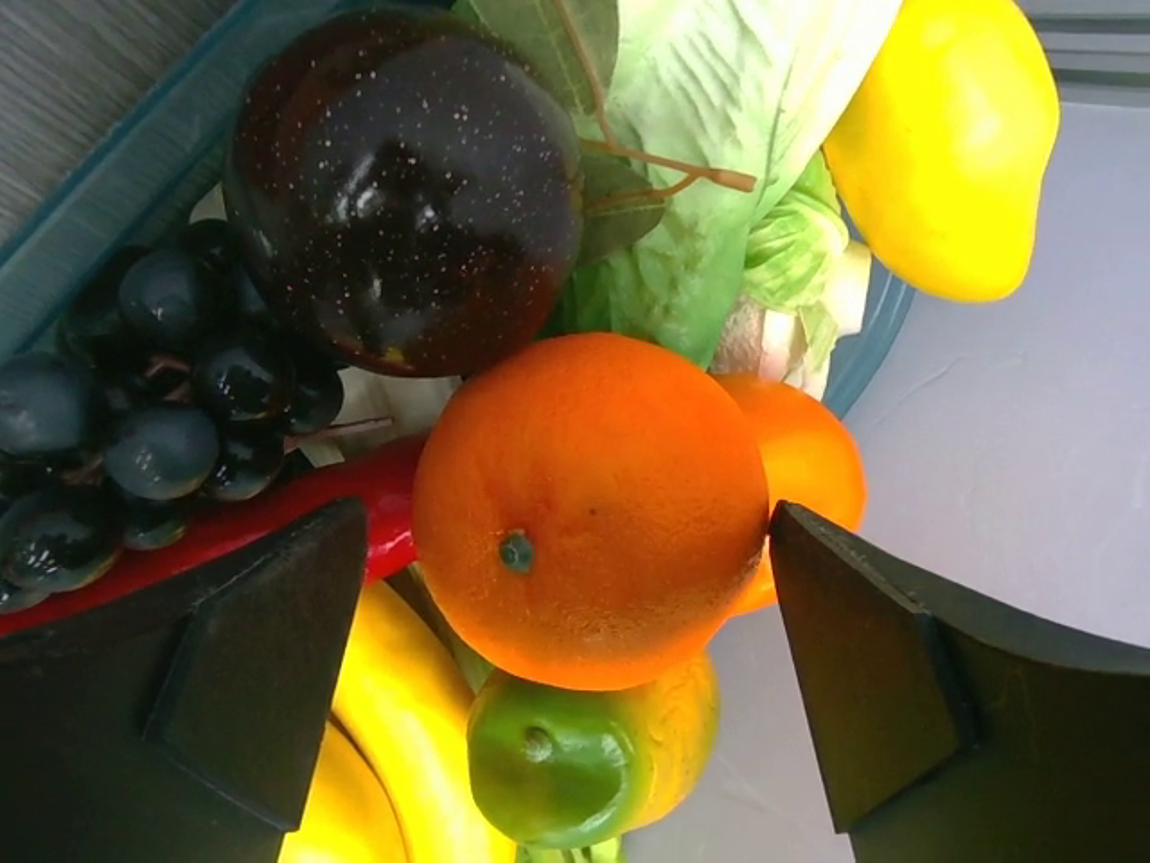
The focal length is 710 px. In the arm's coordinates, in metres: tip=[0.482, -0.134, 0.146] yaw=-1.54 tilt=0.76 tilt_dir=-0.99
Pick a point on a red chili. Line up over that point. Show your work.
Red chili: at (378, 477)
Going straight down, the gripper lands at: (564, 515)
Error right in the image ≈ -0.020 m
Error up in the image ≈ -0.007 m (measured parallel to the ground, though from here the point appears above the landing spot)
Image right, in the arm's axes = (cos(yaw), sin(yaw)) = (cos(-1.54), sin(-1.54)) = (0.031, -1.000)
Image up, in the arm's axes = (-sin(yaw), cos(yaw)) = (1.000, 0.031)
Move = error right × image right + error up × image up = -0.020 × (0.031, -1.000) + (-0.007) × (1.000, 0.031) = (-0.008, 0.020) m
Goal = tip + move = (0.482, -0.134) + (-0.008, 0.020) = (0.474, -0.114) m
Distance to move = √((-0.008)² + 0.020²) = 0.022 m
Already lined up (within 0.02 m)? 0.022 ≥ 0.02, so no
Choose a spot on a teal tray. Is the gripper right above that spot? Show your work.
Teal tray: at (133, 189)
Going straight down, the gripper lands at: (564, 515)
Error right in the image ≈ -0.056 m
Error up in the image ≈ 0.066 m
Image right, in the arm's axes = (cos(yaw), sin(yaw)) = (cos(-1.54), sin(-1.54)) = (0.031, -1.000)
Image up, in the arm's axes = (-sin(yaw), cos(yaw)) = (1.000, 0.031)
Move = error right × image right + error up × image up = -0.056 × (0.031, -1.000) + 0.066 × (1.000, 0.031) = (0.064, 0.058) m
Goal = tip + move = (0.482, -0.134) + (0.064, 0.058) = (0.546, -0.076) m
Distance to move = √(0.064² + 0.058²) = 0.086 m
Lined up (within 0.02 m)? 0.086 ≥ 0.02, so no
